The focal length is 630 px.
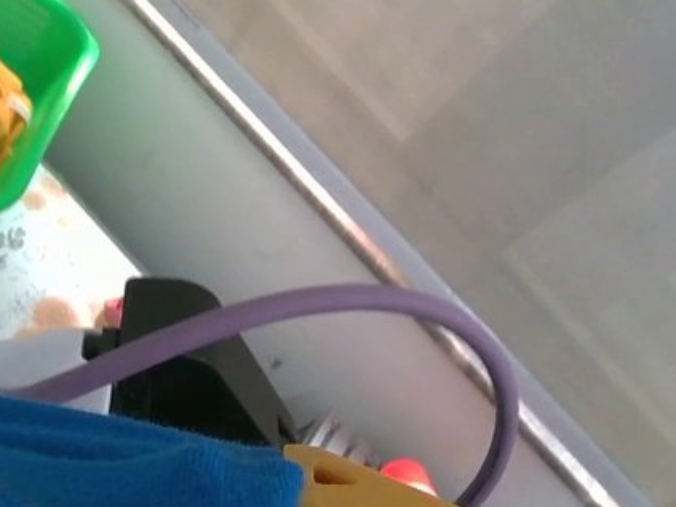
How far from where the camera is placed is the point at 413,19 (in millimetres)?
591

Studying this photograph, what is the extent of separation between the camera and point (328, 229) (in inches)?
28.60

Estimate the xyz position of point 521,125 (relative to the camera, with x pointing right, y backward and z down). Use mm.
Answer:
(167, -597, -118)

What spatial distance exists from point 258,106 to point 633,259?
0.402m

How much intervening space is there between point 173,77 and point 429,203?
1.089 feet

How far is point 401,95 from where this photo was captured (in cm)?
62.2

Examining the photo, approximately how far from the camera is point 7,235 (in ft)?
1.903

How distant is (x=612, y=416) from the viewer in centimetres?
67.6

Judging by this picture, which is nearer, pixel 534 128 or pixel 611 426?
pixel 534 128

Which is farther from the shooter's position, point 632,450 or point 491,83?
point 632,450

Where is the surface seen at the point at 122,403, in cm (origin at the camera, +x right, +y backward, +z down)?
(-5.6, -15.8, 3.9)

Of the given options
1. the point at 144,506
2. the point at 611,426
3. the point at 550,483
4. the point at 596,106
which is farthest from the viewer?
the point at 550,483

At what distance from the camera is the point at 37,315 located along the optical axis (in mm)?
554

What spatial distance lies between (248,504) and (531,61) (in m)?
0.575

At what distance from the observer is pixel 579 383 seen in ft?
2.214

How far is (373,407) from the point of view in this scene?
78.3 cm

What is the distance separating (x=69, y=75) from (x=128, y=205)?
0.220 m
